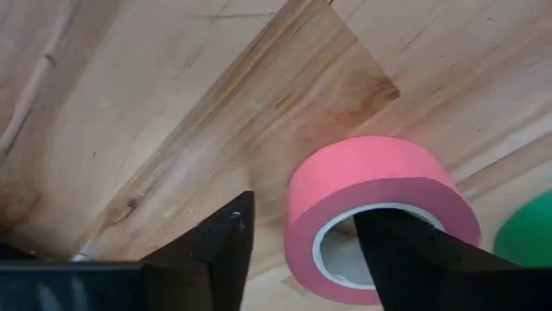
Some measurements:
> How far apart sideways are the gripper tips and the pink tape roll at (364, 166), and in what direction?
1.4 centimetres to the right, more or less.
